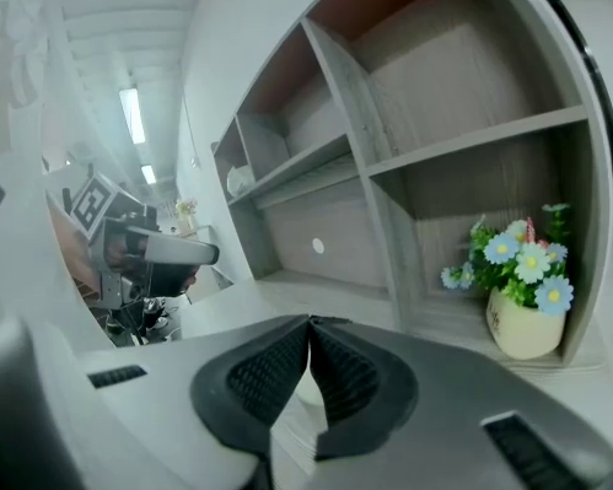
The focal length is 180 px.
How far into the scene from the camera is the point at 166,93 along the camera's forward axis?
4.929 feet

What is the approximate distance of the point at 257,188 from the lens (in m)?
0.483

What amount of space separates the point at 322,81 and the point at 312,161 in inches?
8.02

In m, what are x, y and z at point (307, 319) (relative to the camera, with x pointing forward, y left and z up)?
(0.108, -0.001, -0.045)

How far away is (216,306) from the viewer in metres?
0.635

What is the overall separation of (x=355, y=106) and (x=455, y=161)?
184 millimetres

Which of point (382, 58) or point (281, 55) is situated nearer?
point (382, 58)

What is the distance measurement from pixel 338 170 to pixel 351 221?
129mm

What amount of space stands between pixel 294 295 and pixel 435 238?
0.414 meters

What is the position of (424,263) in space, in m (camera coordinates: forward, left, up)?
(0.337, -0.238, -0.042)

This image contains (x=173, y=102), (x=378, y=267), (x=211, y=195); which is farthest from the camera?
(x=173, y=102)

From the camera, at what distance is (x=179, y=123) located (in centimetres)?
175.9

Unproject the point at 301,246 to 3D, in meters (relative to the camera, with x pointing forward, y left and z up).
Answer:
(0.649, 0.017, -0.005)

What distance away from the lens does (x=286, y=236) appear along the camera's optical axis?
0.699 meters

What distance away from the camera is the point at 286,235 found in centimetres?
69.5

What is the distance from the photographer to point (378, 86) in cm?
25.1

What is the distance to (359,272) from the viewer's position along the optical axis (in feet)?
1.593

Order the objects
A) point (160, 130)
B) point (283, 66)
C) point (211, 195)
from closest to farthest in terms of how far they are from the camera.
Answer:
point (283, 66) → point (211, 195) → point (160, 130)

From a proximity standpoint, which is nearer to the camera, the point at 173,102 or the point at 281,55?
the point at 281,55

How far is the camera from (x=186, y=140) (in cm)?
167.0

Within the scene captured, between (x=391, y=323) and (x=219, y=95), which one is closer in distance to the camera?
(x=391, y=323)

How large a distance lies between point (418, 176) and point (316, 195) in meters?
0.275

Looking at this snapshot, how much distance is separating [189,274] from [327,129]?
15.81 inches
